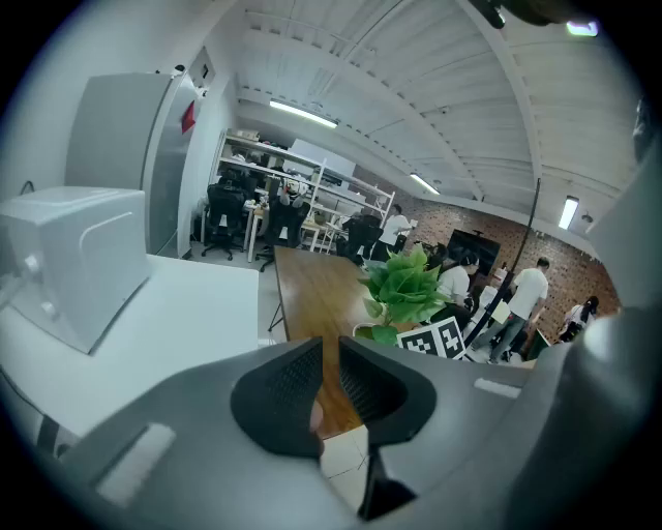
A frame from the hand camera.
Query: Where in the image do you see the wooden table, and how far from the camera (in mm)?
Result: column 309, row 290, 661 millimeters
